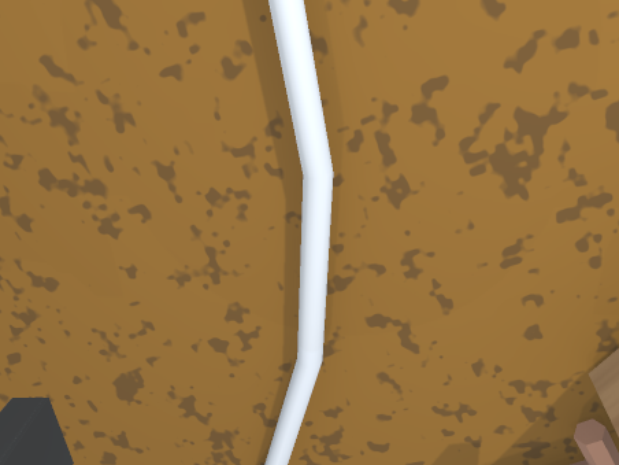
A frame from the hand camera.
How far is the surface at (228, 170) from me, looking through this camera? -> around 0.115 m
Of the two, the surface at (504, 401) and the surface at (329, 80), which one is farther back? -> the surface at (504, 401)
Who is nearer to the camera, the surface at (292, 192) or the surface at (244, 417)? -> the surface at (292, 192)
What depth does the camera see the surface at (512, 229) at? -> around 0.111 m
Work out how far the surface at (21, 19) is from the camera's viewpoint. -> around 0.109 m
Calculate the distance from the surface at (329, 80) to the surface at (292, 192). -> around 0.025 m
